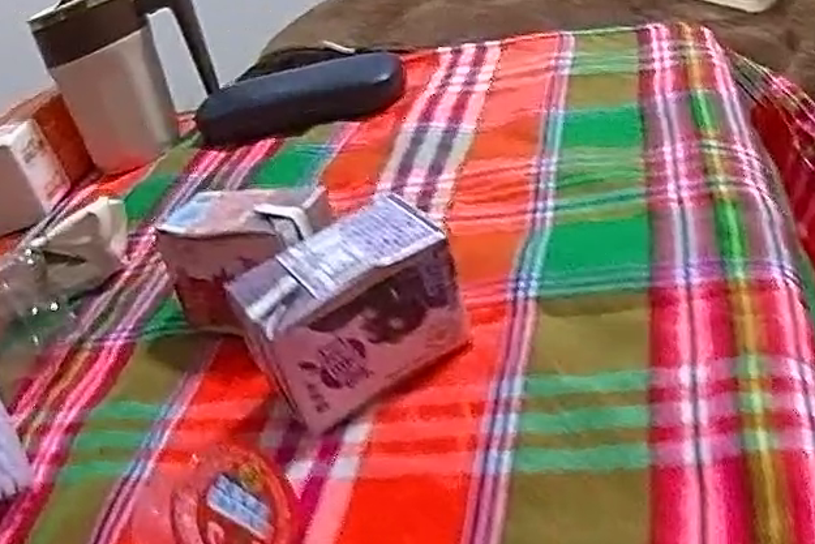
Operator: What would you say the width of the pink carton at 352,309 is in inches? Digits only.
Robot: 2.8
